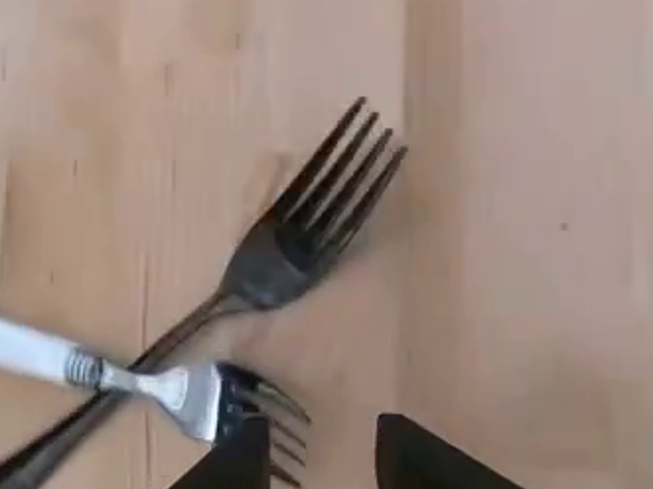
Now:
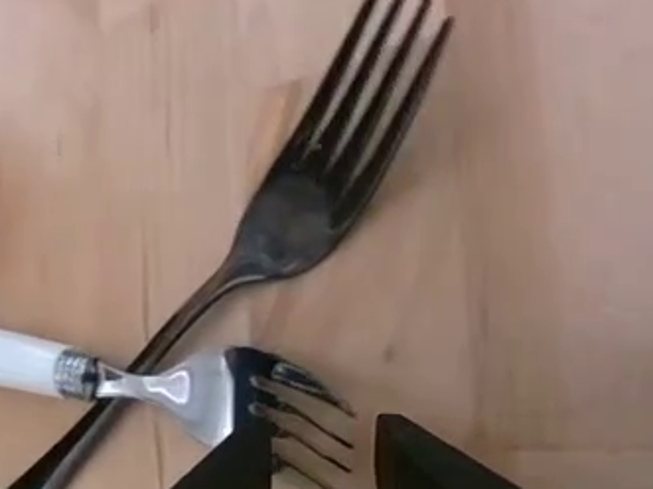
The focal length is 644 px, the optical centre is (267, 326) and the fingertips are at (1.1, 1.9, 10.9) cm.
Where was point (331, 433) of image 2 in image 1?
[291, 433]
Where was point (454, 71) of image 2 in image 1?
[405, 180]
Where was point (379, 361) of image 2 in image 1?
[332, 383]
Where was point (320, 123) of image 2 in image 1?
[302, 195]
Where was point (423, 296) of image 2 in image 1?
[368, 337]
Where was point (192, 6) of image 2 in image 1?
[202, 74]
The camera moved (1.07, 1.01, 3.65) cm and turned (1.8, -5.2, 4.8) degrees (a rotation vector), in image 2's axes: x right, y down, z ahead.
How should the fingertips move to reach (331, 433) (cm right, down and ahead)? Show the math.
Same point in image 1: (291, 433)
Lens distortion: small
With the camera's turn undone = (291, 433) rotated by (-1.8, 5.2, -4.8) degrees = (360, 450)
Disparity in x = 360 − 331 = 29 px
Pixels from centre = 360 − 267 = 93 px
Depth = (focal length × move right − pixels from centre × move ahead) / disparity = (644 × 1.07 − 93 × 3.65) / 29 = (689.08 − 339.45) / 29 = 349.63 / 29 = 12.1 cm
Right of the camera = (x − centre x) × depth / focal length = (331 − 267) × 12.1 / 644 = 1.2 cm
Down from the camera = (y − centre y) × depth / focal length = (433 − 326) × 12.1 / 644 = 2.0 cm
Offset = (right, down, depth) − fingertips = (1.2, 2.0, 12.1) − (1.1, 1.9, 10.9) = (0.1, 0.1, 1.2) cm
If I closed now, would that point be between the fingertips? maybe
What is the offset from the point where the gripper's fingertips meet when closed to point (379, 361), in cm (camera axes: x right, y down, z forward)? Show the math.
Same point in image 1: (332, 383)
Lens distortion: small
With the camera's turn undone = (332, 383) rotated by (-1.8, 5.2, -4.8) degrees = (398, 396)
Disparity in y = 396 − 361 = 35 px
Pixels from centre = 396 − 326 = 70 px
Depth = (focal length × move down − pixels from centre × move ahead) / disparity = (644 × 1.01 − 70 × 3.65) / 35 = (650.44 − 255.5) / 35 = 394.94 / 35 = 11.3 cm
Right of the camera = (x − centre x) × depth / focal length = (379 − 267) × 11.3 / 644 = 2.0 cm
Down from the camera = (y − centre y) × depth / focal length = (361 − 326) × 11.3 / 644 = 0.6 cm
Offset = (right, down, depth) − fingertips = (2.0, 0.6, 11.3) − (1.1, 1.9, 10.9) = (0.9, -1.3, 0.4) cm
If I closed now, would that point be between the fingertips? maybe
